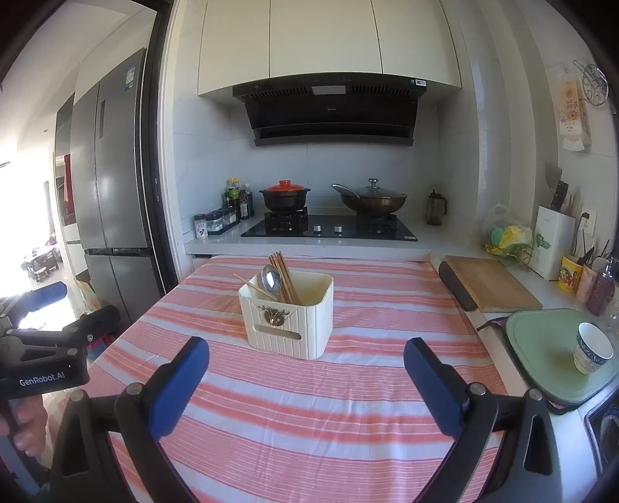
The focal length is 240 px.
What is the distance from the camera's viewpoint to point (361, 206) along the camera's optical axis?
98.1 cm

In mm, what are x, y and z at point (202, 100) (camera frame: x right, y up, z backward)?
(-527, 859, -912)

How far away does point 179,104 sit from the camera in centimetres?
75.7

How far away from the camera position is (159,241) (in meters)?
0.901

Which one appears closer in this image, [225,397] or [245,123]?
[225,397]

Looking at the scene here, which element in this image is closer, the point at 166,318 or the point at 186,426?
the point at 186,426

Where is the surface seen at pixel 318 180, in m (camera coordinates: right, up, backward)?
(0.078, 0.509, -1.322)

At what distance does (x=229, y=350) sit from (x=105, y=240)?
1.181 m

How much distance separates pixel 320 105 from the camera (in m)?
0.989

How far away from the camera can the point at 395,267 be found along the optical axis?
0.789 m

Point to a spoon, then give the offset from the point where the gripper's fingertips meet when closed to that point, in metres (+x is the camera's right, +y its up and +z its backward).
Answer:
(272, 279), offset (-0.069, 0.011, -0.350)

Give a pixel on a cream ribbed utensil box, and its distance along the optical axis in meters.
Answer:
[288, 319], 0.399 meters

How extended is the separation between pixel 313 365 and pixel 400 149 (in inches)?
49.45

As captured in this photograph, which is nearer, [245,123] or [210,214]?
[210,214]

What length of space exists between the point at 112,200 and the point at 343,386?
1.300 m

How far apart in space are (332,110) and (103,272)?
165.1 cm

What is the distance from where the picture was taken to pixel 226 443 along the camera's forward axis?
26.0 cm

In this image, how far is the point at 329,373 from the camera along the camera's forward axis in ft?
1.292

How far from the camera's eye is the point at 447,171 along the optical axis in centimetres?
103.6
